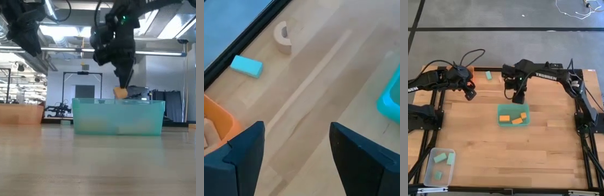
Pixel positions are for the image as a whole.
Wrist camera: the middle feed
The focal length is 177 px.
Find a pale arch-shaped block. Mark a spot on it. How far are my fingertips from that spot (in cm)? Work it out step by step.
Where the fingertips would meet: pixel (297, 130), depth ≈ 11.0 cm
Pale arch-shaped block: pixel (282, 37), depth ≈ 35.4 cm
Forward = object depth - fingertip depth = 35.4 - 11.0 = 24.4 cm
Right of the fingertips ≈ -0.7 cm
Down from the fingertips ≈ -14.4 cm
Total distance = √(forward² + right² + down²) = √(24.4² + (-0.7)² + (-14.4)²) = 28.3 cm
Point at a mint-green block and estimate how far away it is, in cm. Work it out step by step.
Pixel: (246, 66)
Opposite edges: (232, 61), (261, 71)
Span in pixels = √((261 - 232)² + (71 - 61)²) = 31 px
True span ≈ 6.4 cm
Distance = focal length × true span / span in pixels = 177 × 6.4 / 31 = 36.5 cm
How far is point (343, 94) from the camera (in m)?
0.333
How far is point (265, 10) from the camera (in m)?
0.392
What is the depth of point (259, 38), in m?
0.389
